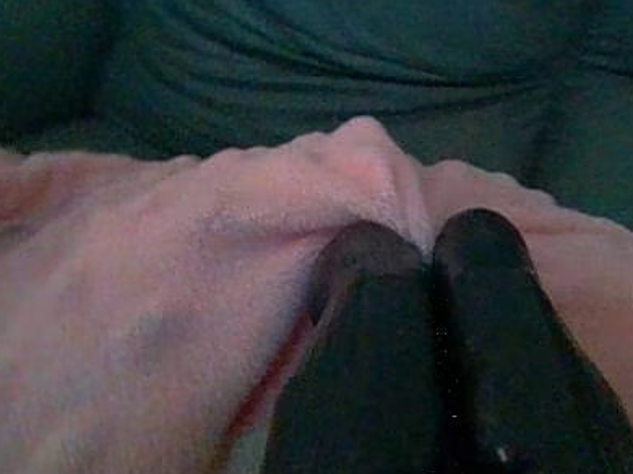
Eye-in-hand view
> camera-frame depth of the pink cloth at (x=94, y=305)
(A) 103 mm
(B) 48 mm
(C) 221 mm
A
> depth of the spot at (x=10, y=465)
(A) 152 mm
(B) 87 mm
B
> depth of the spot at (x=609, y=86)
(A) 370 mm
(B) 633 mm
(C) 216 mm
B
